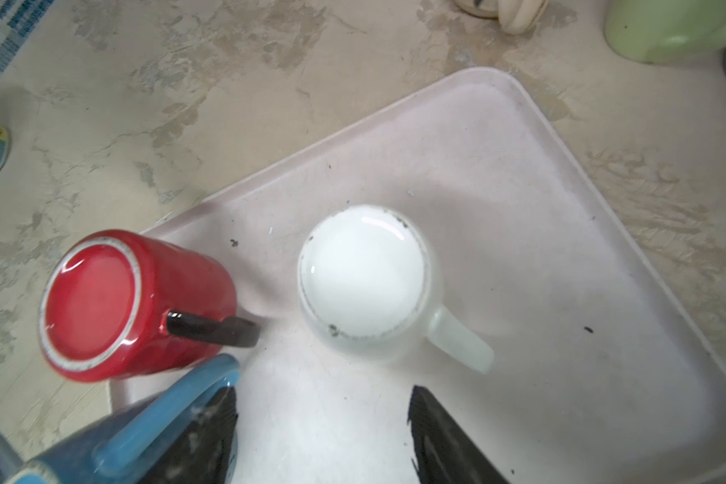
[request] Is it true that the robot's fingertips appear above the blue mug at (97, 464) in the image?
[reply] Yes.
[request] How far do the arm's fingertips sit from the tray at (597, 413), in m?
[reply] Estimated at 0.182 m.
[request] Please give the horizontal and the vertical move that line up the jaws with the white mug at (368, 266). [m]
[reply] Needs 0.019 m to the right and 0.030 m up to point at the white mug at (368, 266).
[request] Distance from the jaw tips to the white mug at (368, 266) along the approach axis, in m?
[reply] Around 0.035 m forward.
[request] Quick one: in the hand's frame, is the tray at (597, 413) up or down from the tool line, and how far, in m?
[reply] The up/down offset of the tray at (597, 413) from the tool axis, in gripper coordinates, is 0.069 m down.
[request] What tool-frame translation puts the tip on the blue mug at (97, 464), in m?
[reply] To get to the blue mug at (97, 464): 0.102 m to the left, 0.054 m down and 0.013 m forward.
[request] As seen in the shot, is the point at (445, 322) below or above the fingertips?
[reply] The point at (445, 322) appears above the fingertips in the shot.
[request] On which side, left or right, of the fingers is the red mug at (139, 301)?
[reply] I'm going with left.
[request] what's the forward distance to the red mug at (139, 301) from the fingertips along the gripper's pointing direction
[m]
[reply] The red mug at (139, 301) is 0.062 m ahead.
